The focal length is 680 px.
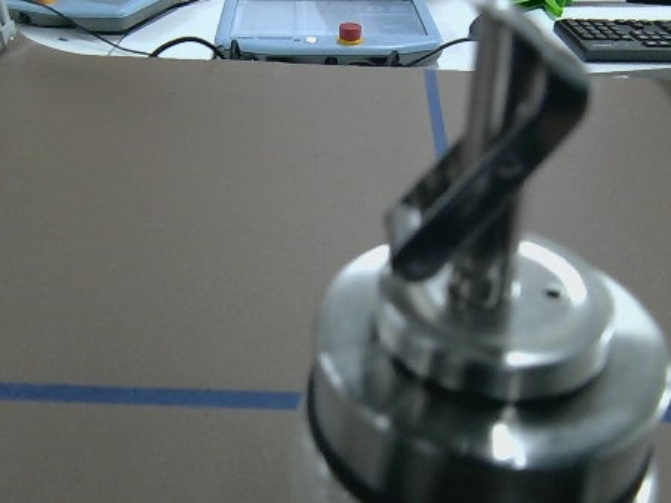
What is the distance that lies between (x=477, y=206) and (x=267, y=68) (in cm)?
49.3

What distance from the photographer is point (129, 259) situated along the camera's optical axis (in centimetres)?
38.4

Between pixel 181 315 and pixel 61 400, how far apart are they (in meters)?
0.070

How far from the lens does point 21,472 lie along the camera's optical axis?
0.271 meters

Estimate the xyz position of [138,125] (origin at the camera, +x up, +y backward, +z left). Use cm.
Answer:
(9.5, -51.9, 14.7)

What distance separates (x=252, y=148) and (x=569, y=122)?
0.367 m

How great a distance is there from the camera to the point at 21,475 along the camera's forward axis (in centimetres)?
26.9

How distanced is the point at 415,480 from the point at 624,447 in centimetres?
5.2

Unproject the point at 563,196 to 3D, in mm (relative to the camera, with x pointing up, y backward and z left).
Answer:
(37, -452, -152)

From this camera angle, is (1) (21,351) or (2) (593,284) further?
(1) (21,351)

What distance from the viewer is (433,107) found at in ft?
1.837

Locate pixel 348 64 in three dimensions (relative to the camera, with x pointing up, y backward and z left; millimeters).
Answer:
(234, -859, -17)

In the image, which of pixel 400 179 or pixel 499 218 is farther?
pixel 400 179

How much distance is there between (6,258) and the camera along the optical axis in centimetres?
38.3

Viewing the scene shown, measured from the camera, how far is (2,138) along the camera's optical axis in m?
0.495

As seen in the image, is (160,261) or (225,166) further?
(225,166)

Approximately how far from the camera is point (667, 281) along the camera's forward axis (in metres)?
0.380

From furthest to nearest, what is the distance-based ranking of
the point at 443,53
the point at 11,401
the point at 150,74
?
the point at 443,53
the point at 150,74
the point at 11,401

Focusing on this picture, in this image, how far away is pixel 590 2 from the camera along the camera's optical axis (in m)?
1.141

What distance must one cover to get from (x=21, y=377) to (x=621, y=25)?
0.980 m

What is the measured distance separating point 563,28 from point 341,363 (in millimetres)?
955

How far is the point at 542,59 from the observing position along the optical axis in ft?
0.472

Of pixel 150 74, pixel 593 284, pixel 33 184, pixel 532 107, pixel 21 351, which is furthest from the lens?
pixel 150 74
